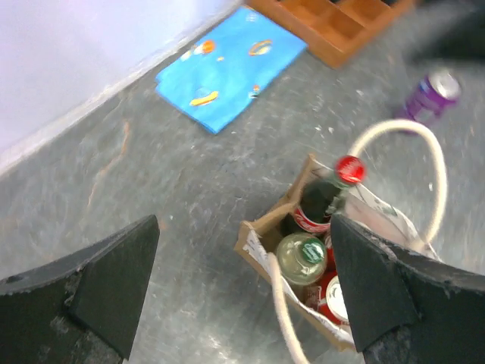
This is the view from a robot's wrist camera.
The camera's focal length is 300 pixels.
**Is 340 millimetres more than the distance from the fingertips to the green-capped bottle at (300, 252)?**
Yes

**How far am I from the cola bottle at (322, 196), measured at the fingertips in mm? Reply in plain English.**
Distance from the fingertips to the cola bottle at (322, 196): 178 millimetres.

